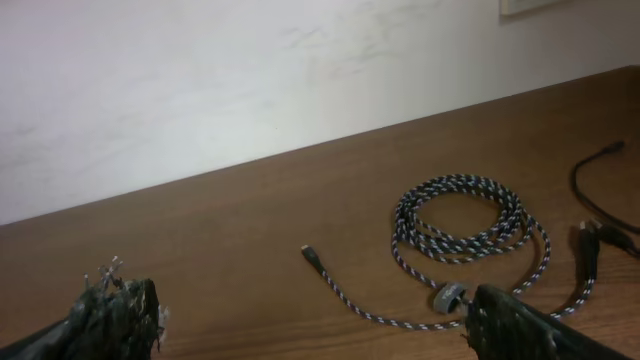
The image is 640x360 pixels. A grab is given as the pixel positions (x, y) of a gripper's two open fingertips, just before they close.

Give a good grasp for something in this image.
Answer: [[432, 287], [471, 309]]

